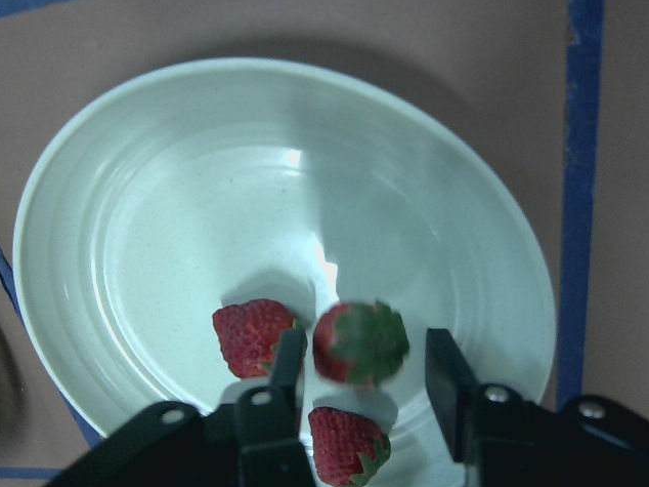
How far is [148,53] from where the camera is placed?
0.16 metres

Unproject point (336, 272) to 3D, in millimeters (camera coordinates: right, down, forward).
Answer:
(5, 11, 183)

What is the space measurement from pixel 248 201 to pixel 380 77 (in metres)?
0.06

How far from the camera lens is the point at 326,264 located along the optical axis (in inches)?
7.19

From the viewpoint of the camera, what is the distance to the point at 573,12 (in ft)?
0.45

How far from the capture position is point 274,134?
0.16m

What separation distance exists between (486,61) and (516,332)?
0.305ft

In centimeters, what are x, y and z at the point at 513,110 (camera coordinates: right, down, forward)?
(6.0, -4.3, 15.2)

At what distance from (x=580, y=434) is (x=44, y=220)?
0.583ft

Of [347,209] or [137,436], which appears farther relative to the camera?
[347,209]

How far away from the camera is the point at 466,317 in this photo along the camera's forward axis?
0.18 metres

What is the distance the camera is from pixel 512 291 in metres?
0.16

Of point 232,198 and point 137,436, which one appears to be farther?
point 232,198

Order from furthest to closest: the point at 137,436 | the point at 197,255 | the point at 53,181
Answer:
the point at 197,255, the point at 53,181, the point at 137,436

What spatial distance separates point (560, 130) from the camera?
0.15m

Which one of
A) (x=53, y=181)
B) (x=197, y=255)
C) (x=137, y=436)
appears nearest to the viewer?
(x=137, y=436)

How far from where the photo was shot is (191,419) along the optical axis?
0.10 meters

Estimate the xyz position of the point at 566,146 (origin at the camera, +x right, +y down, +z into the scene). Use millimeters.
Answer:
(79, -32, 154)

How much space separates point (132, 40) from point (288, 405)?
0.426 ft

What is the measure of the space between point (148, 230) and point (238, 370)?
0.210 ft

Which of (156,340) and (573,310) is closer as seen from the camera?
(573,310)

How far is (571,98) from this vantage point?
14.8cm

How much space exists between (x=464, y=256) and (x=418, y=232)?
0.02 m
